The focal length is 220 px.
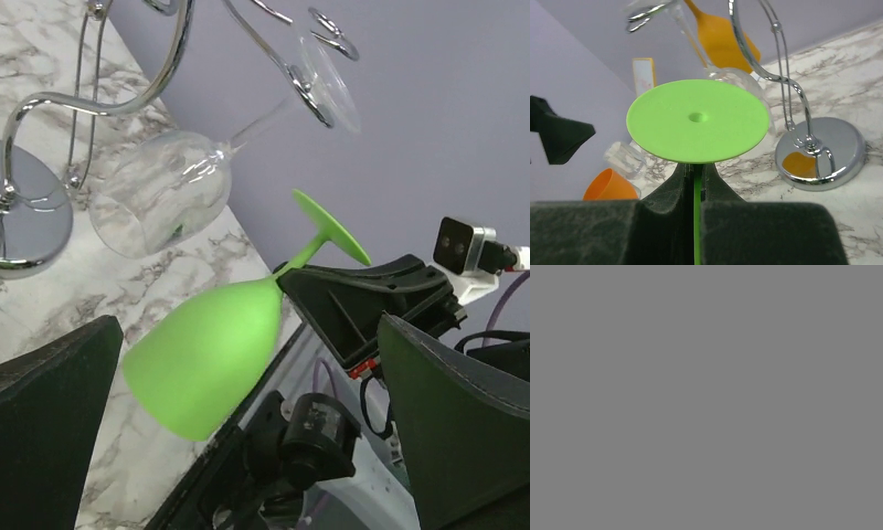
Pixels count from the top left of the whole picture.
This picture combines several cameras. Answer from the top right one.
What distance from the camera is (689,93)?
128 millimetres

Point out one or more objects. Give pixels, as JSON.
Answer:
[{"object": "clear glass", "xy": [624, 158]}]

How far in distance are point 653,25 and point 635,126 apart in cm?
74.2

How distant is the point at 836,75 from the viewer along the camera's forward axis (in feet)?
1.59

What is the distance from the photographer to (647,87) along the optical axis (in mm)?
663

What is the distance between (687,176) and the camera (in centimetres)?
10.5

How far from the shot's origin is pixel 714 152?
0.304 ft

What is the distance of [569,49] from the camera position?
85.5 cm

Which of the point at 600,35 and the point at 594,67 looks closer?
the point at 600,35

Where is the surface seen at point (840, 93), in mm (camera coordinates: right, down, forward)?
(274, -84, 442)

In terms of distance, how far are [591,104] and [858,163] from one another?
924 millimetres

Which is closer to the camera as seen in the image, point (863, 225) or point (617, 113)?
point (863, 225)

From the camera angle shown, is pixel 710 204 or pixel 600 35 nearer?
pixel 710 204

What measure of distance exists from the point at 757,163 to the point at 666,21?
55.8cm

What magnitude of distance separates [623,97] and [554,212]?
1.06 metres

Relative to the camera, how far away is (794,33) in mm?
616

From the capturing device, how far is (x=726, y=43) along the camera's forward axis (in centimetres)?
32.1

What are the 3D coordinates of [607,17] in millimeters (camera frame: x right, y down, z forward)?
(-357, -415, 757)
